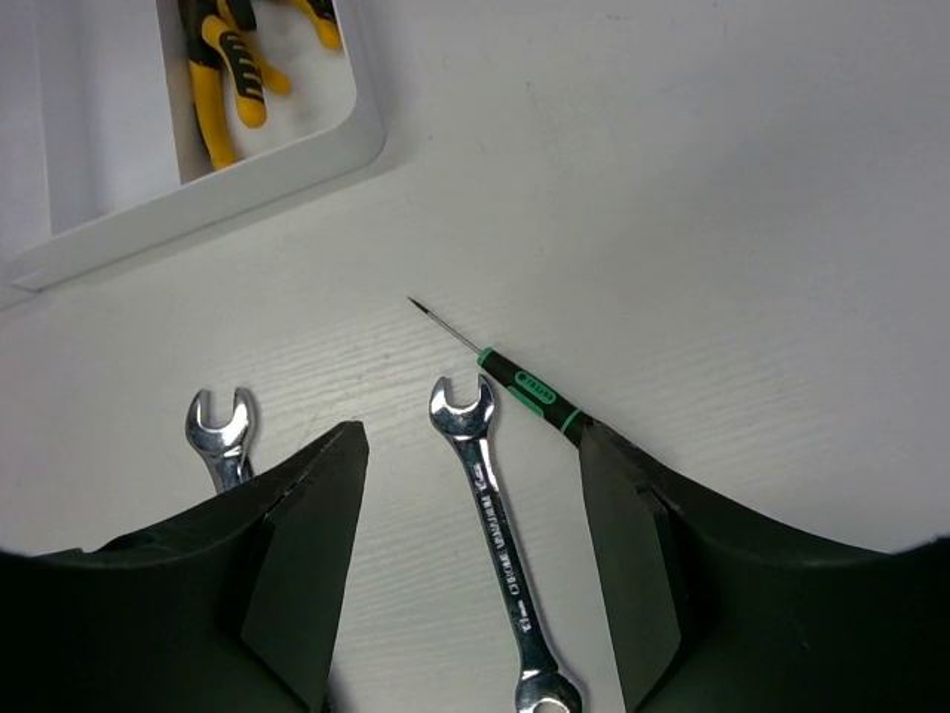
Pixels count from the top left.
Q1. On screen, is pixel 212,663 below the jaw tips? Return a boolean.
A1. true

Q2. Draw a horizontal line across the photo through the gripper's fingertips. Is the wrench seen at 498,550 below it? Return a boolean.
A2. true

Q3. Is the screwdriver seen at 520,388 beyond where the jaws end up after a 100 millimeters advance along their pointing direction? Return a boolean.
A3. false

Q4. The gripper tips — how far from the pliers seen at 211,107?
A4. about 27.3 centimeters

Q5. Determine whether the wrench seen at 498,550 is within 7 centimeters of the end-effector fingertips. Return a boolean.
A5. false

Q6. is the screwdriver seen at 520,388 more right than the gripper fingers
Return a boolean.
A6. true

